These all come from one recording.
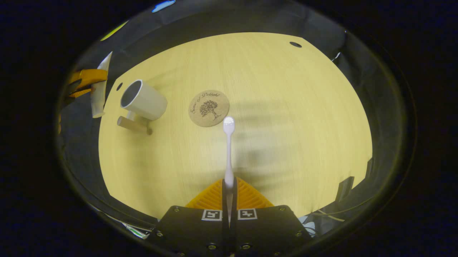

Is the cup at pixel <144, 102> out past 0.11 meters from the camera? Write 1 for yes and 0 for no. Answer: 1
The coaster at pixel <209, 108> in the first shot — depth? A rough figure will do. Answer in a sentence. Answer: The range from the camera to the coaster at pixel <209, 108> in the first shot is 0.22 meters.
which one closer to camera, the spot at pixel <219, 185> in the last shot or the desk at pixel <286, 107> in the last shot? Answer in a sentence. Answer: Out of the spot at pixel <219, 185> in the last shot and the desk at pixel <286, 107> in the last shot, closest to the camera is the spot at pixel <219, 185> in the last shot.
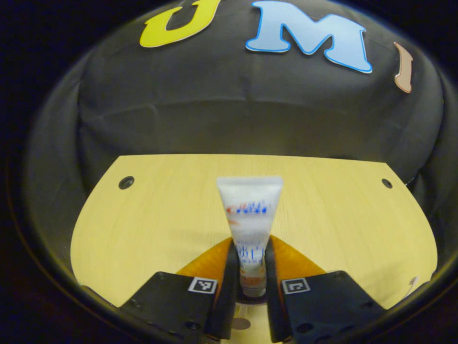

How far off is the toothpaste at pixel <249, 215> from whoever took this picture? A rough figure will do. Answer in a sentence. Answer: The distance between the lens and the toothpaste at pixel <249, 215> is 0.08 meters.
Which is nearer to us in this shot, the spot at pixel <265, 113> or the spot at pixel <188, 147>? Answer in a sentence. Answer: Measured from the camera, the closer of the spot at pixel <265, 113> and the spot at pixel <188, 147> is the spot at pixel <265, 113>.
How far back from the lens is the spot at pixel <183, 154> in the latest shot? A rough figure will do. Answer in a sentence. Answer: Measured from the camera, the spot at pixel <183, 154> in the latest shot is 0.50 meters away.
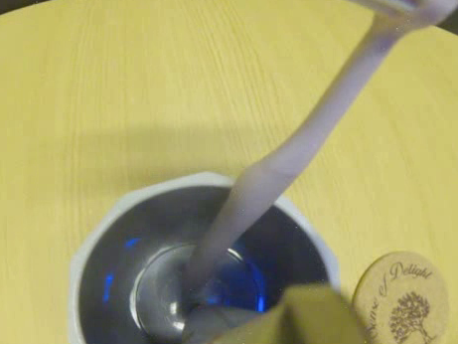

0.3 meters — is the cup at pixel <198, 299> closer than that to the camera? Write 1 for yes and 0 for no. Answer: 1
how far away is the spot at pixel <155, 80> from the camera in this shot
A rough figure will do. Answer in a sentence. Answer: The z-distance from the camera to the spot at pixel <155, 80> is 0.26 meters.
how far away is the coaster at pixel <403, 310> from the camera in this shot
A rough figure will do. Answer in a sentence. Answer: The scene depth at the coaster at pixel <403, 310> is 0.19 meters.
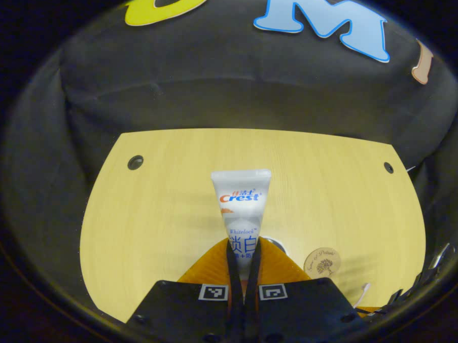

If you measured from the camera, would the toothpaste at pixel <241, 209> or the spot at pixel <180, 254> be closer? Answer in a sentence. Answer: In the depth comparison of the toothpaste at pixel <241, 209> and the spot at pixel <180, 254>, the closer one is the toothpaste at pixel <241, 209>.
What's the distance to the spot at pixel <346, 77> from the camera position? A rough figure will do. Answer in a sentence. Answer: From where the picture was taken, the spot at pixel <346, 77> is about 0.31 meters away.
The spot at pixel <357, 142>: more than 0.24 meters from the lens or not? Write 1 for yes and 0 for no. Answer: 1
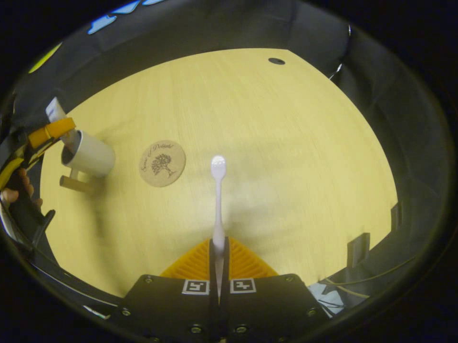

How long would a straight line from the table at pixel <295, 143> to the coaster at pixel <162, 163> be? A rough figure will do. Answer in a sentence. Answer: Measured point to point, the table at pixel <295, 143> and the coaster at pixel <162, 163> are 0.22 meters apart.
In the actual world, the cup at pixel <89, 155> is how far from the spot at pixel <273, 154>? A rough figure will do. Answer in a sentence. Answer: The estimated distance from the spot at pixel <273, 154> to the cup at pixel <89, 155> is 0.29 meters.
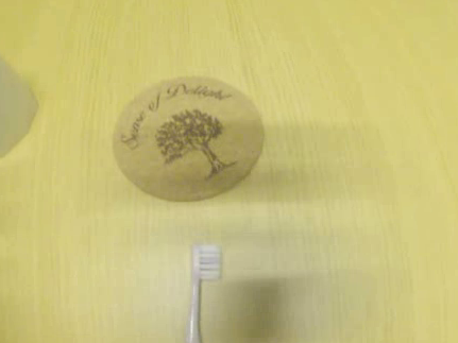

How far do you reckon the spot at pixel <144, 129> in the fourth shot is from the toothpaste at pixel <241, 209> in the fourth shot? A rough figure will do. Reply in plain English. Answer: Straight-line distance, the spot at pixel <144, 129> in the fourth shot to the toothpaste at pixel <241, 209> in the fourth shot: 0.63 meters.
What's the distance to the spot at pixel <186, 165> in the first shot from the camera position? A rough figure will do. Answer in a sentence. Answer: The estimated depth of the spot at pixel <186, 165> in the first shot from the camera is 0.21 meters.
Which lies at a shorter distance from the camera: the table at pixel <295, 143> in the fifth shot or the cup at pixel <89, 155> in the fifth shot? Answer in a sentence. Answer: Measured from the camera, the closer of the table at pixel <295, 143> in the fifth shot and the cup at pixel <89, 155> in the fifth shot is the cup.
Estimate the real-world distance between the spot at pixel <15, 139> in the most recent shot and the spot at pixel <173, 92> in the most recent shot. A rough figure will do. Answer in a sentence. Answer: Going straight from the spot at pixel <15, 139> in the most recent shot to the spot at pixel <173, 92> in the most recent shot covers 0.10 meters.
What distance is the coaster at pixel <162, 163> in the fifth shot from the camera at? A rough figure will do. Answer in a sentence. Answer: The coaster at pixel <162, 163> in the fifth shot has a depth from the camera of 0.23 meters.
